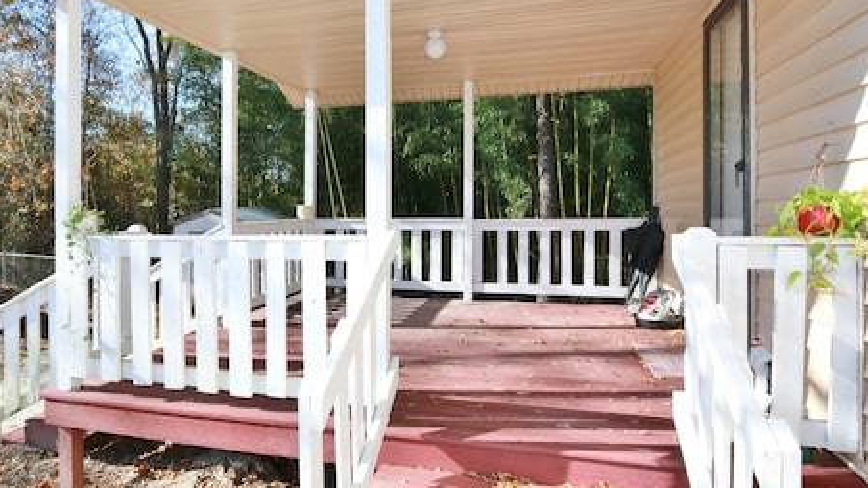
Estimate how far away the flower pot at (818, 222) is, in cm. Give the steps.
Edge pixels: (795, 220), (840, 220)
Physical span ≈ 15.3 cm
Apparent span = 840 - 795 = 45 px
Focal length ≈ 630 px
Distance = focal length · physical span / apparent span = 630 · 15.3 / 45 = 214.2 cm
